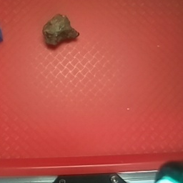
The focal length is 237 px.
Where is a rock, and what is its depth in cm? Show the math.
Pixel: (60, 28)
Opposite edges: (44, 41), (70, 23)
Apparent size = √((70 - 44)² + (41 - 23)²) = 32 px
True size ≈ 3.7 cm
Depth = focal length · true size / apparent size = 237 · 3.7 / 32 = 27.4 cm
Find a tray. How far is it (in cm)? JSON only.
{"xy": [68, 124], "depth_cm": 27.9}
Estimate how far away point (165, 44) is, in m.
0.290
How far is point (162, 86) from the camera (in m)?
0.286
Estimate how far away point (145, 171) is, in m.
0.277
